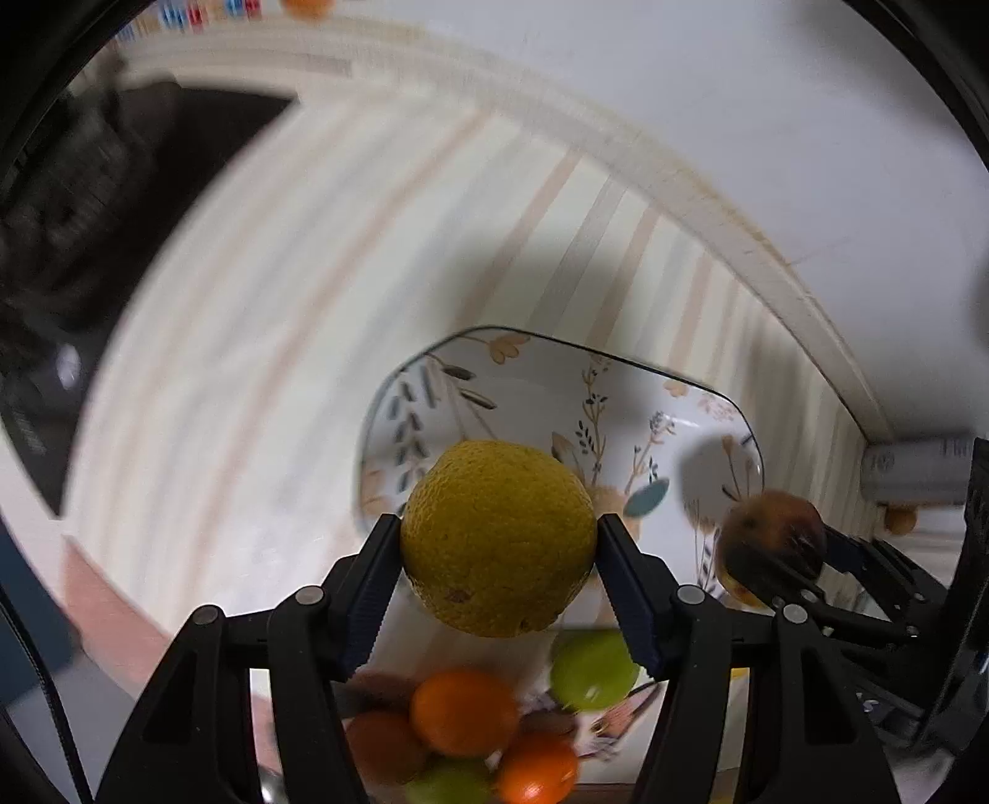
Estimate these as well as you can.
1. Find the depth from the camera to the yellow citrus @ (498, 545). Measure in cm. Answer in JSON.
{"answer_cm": 9.3}
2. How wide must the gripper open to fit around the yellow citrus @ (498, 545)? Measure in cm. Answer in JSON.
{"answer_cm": 5.6}
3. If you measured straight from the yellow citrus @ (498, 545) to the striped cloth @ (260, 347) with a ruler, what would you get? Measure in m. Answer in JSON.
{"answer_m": 0.184}
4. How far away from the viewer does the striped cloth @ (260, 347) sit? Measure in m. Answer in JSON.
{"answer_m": 0.189}
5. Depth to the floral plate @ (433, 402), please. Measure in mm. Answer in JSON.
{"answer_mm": 192}
